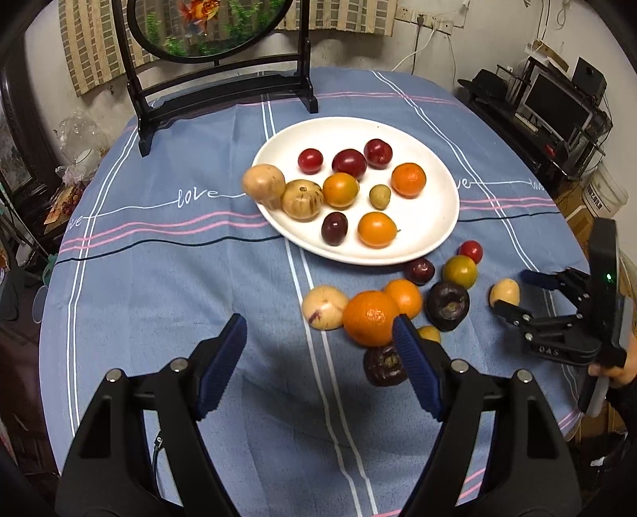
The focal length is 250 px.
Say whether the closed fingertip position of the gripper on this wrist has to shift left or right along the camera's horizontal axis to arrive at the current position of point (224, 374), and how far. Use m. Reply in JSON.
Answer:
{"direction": "left", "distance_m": 0.036}

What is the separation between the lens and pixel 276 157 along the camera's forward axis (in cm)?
30.0

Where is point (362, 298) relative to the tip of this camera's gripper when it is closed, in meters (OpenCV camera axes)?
(0.034, 0.000, 0.049)

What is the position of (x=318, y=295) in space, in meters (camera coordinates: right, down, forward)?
(0.000, 0.036, 0.201)

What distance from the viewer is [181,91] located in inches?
19.30

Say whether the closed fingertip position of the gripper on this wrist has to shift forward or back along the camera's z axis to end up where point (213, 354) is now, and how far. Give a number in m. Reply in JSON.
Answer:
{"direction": "back", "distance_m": 0.050}

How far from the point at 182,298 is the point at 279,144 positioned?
227 millimetres

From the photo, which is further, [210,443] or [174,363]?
[210,443]

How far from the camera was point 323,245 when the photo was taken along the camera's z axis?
0.244 m

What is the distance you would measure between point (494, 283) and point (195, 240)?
0.350 metres

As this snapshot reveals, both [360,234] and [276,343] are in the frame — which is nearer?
[276,343]

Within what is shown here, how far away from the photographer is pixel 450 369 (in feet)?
0.232

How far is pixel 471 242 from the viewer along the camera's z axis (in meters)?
0.236

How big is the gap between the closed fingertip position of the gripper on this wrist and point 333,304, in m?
0.067

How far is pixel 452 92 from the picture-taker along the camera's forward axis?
1.048 metres

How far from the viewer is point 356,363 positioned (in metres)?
0.195

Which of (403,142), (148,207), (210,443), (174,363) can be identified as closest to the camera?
(174,363)

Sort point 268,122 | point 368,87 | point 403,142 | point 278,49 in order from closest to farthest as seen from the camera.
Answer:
point 403,142 < point 268,122 < point 368,87 < point 278,49

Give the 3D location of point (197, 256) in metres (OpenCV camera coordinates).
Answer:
(-0.128, 0.005, 0.238)

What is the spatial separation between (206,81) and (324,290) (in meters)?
1.146

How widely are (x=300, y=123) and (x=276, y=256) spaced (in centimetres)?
20.6

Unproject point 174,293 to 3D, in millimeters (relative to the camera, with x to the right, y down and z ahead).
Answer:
(-145, 42, 214)

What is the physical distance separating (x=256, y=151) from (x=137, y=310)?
267 millimetres

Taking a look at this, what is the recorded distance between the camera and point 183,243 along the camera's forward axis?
0.805ft

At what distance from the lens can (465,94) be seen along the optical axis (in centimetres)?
104.0

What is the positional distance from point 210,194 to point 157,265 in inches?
4.28

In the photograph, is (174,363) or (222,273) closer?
(174,363)
